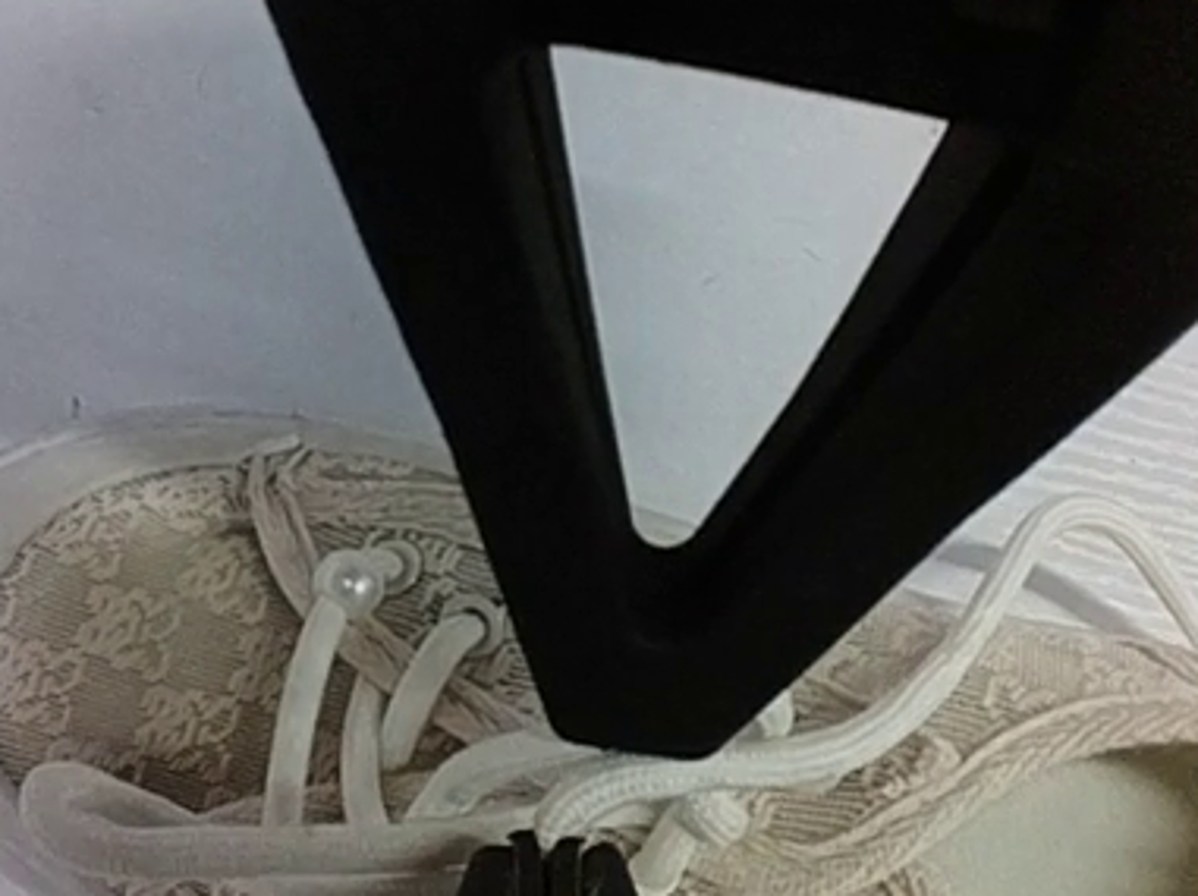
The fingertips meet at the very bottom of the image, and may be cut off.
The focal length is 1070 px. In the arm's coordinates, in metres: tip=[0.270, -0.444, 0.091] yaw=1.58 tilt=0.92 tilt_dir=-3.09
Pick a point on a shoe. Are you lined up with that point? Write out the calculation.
Shoe: pixel (202, 677)
Spot straight below the gripper: (589, 860)
Offset right in the picture ≈ -0.059 m
Offset up in the picture ≈ 0.027 m
Picture right, in the arm's axes = (cos(yaw), sin(yaw)) = (cos(1.58), sin(1.58)) = (-0.009, 1.000)
Picture up, in the arm's axes = (-sin(yaw), cos(yaw)) = (-1.000, -0.009)
Move = offset right × picture right + offset up × picture up = -0.059 × (-0.009, 1.000) + 0.027 × (-1.000, -0.009) = (-0.026, -0.059) m
Goal = tip + move = (0.270, -0.444) + (-0.026, -0.059) = (0.244, -0.503) m
Length of the move = √((-0.026)² + (-0.059)²) = 0.064 m
Lined up (within 0.02 m)? 0.064 ≥ 0.02, so no
